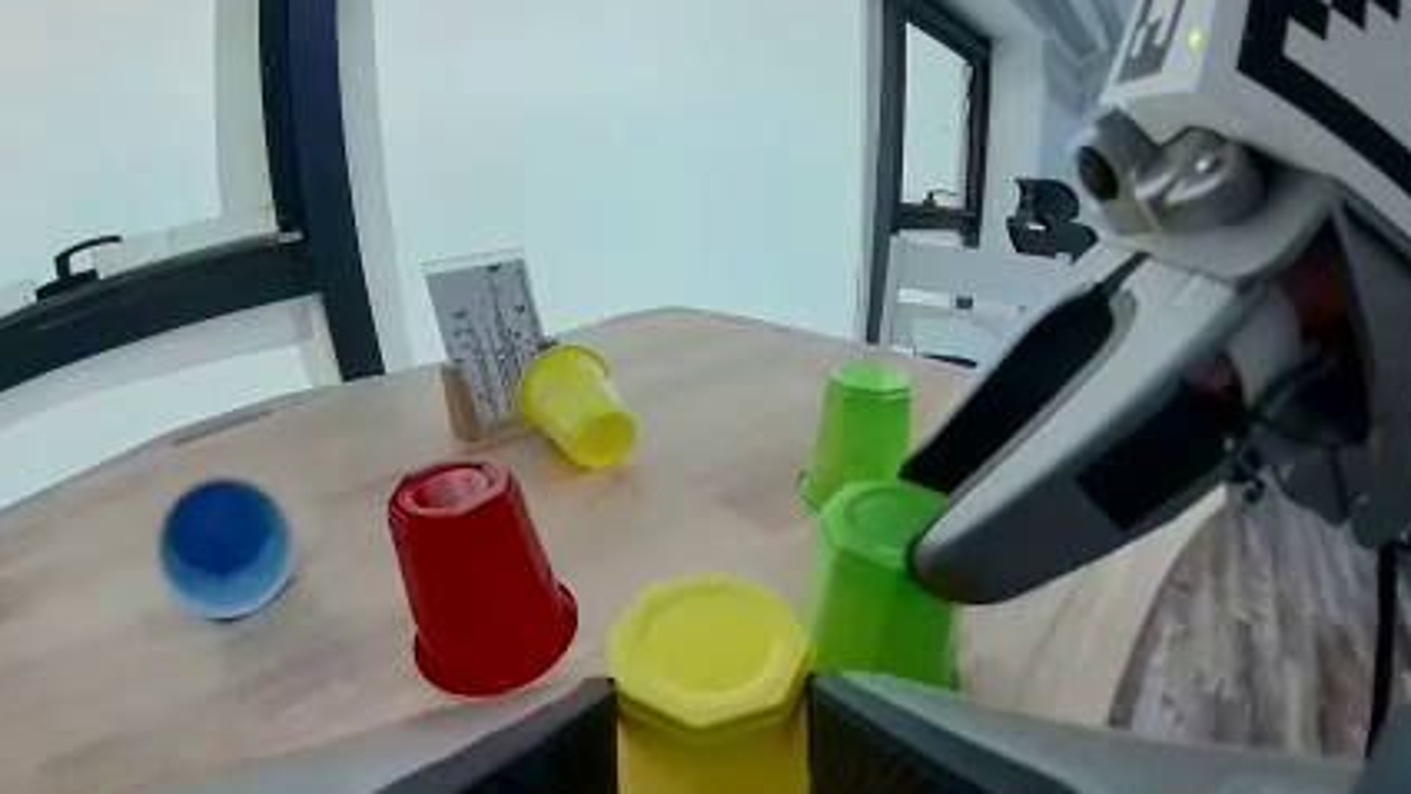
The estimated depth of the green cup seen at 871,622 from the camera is 129 mm.
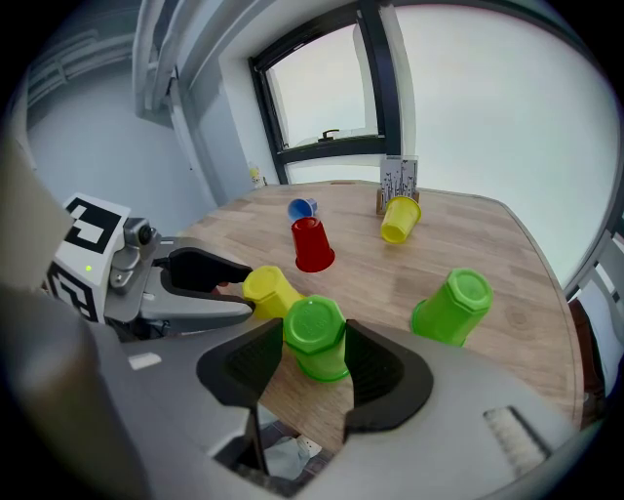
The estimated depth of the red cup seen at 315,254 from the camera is 235 mm.
